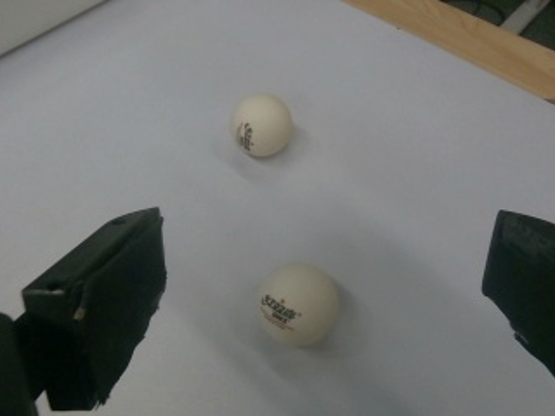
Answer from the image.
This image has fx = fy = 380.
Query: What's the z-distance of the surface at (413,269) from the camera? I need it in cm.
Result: 21.8cm
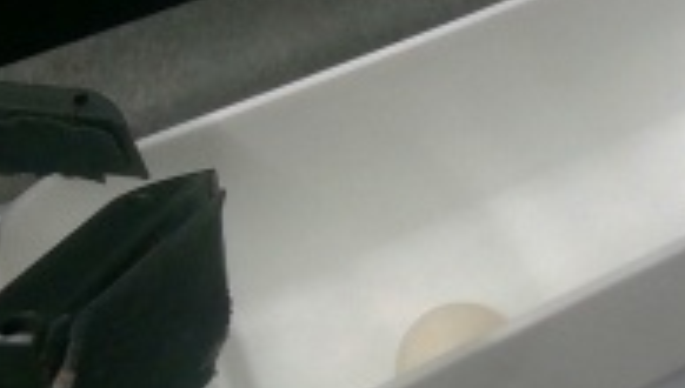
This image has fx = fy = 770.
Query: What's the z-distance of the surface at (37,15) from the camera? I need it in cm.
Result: 128.0cm
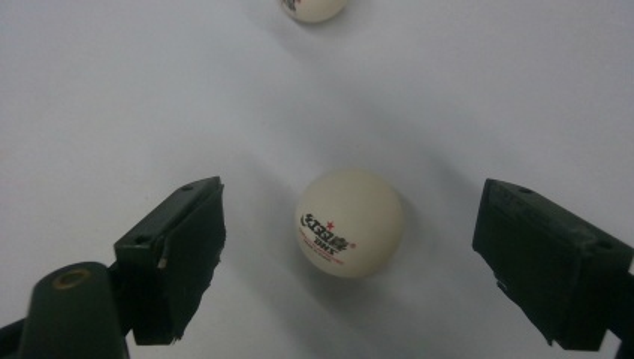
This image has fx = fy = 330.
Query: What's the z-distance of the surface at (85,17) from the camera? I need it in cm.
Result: 17.0cm
